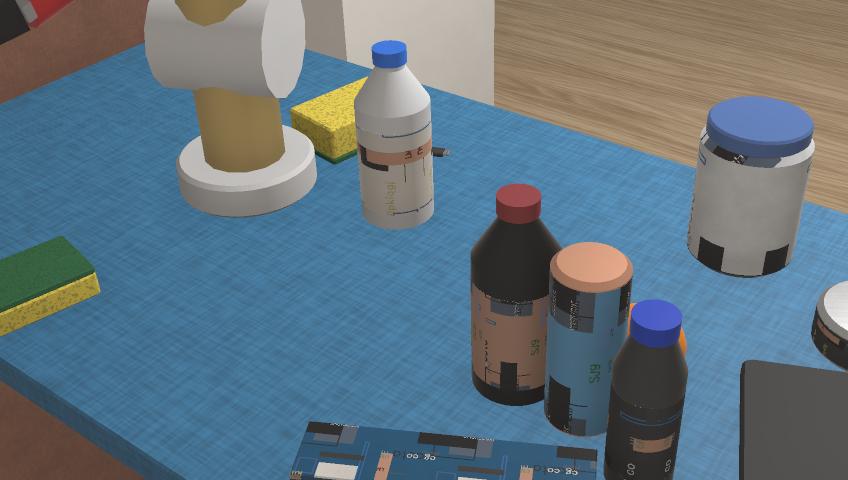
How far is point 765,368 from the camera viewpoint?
0.751 metres

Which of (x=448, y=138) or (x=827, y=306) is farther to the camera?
(x=448, y=138)

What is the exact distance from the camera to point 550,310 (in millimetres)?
675

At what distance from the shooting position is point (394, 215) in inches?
36.75

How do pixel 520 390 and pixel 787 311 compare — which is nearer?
pixel 520 390

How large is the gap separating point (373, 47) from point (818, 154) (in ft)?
5.821

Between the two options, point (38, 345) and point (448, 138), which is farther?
point (448, 138)

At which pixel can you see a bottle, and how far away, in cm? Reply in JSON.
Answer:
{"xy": [394, 142], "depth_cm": 89.1}

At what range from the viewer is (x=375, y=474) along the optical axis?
64.4cm

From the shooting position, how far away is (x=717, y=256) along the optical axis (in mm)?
856

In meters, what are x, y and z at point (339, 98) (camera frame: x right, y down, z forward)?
(-0.089, -0.149, 1.079)

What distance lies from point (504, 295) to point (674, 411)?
5.31 inches

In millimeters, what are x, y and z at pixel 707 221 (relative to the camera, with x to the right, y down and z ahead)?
(234, -15, 849)

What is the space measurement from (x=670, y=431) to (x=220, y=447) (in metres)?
0.308

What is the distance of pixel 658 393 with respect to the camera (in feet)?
2.022

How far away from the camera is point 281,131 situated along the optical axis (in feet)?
3.226

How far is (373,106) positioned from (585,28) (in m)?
2.268

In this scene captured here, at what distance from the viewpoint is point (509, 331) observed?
707 millimetres
